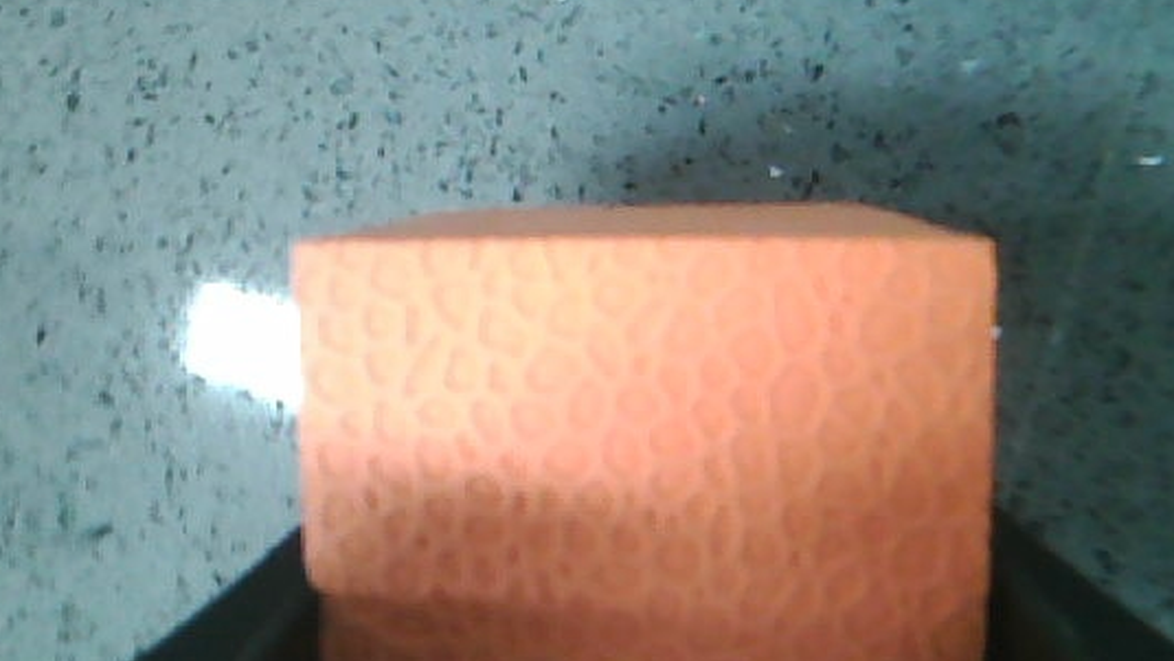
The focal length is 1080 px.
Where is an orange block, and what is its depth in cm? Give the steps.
Position in the image: (648, 464)
Edge pixels: (306, 509), (988, 509)
Span in pixels = 988 − 306 = 682 px
True span ≈ 5.9 cm
Distance from the camera = focal length × true span ÷ span in pixels = 1080 × 5.9 ÷ 682 = 9.3 cm
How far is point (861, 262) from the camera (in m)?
0.09
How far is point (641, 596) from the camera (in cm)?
9.3
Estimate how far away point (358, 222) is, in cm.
19.3
